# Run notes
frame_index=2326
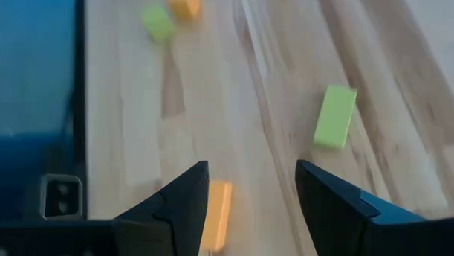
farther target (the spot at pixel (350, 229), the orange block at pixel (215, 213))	orange block at pixel (215, 213)
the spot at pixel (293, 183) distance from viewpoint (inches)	9.4
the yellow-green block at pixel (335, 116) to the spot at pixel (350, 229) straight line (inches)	7.6
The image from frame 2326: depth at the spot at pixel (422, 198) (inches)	8.3
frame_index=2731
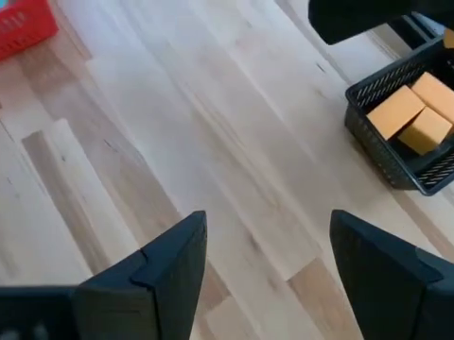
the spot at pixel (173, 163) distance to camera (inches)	11.8
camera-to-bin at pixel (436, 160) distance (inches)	11.7
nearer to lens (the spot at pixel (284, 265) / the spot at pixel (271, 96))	spot at pixel (284, 265)
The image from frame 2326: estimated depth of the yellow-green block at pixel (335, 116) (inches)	9.3
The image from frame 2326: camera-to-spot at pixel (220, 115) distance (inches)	10.8
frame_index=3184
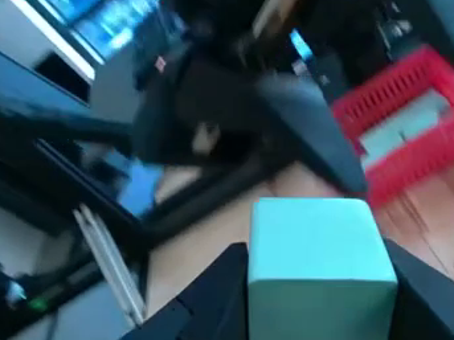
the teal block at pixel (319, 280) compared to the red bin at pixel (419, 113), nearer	teal block
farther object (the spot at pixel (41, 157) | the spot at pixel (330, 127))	spot at pixel (41, 157)
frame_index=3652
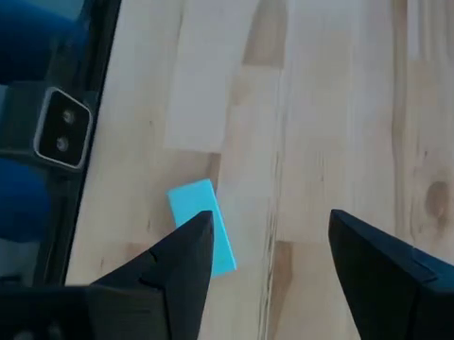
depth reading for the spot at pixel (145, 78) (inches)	9.3
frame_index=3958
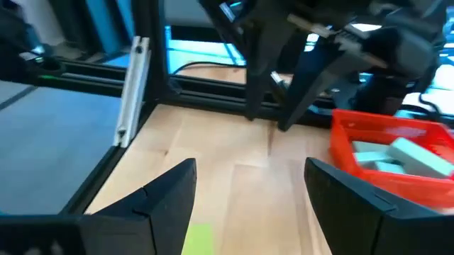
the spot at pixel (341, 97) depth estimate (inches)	16.0
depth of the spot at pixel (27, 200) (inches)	42.3
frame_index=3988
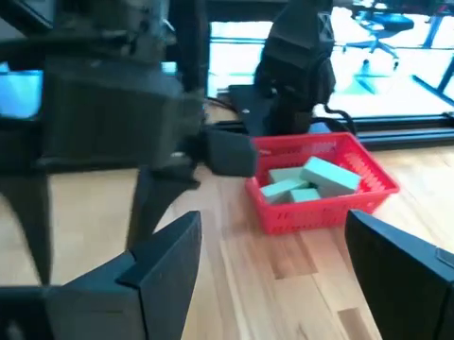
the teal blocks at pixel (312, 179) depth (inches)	13.4
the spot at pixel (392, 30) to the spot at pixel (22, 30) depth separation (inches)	113.6
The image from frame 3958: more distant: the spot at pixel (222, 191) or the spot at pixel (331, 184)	spot at pixel (222, 191)
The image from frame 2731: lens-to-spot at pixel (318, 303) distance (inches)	10.3
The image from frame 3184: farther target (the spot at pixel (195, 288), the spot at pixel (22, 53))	spot at pixel (22, 53)
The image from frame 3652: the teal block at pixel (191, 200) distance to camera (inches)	8.0
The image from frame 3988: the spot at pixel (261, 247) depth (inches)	12.3
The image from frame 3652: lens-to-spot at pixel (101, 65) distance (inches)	9.4
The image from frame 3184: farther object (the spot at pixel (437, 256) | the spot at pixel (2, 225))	spot at pixel (2, 225)
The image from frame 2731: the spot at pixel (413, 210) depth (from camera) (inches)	11.3
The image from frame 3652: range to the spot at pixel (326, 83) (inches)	8.9
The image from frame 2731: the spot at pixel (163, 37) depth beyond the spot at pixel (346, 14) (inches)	7.5
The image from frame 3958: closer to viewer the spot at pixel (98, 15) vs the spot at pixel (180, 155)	spot at pixel (180, 155)
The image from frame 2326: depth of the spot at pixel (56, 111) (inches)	12.4
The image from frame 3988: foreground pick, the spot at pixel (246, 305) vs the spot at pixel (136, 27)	spot at pixel (136, 27)
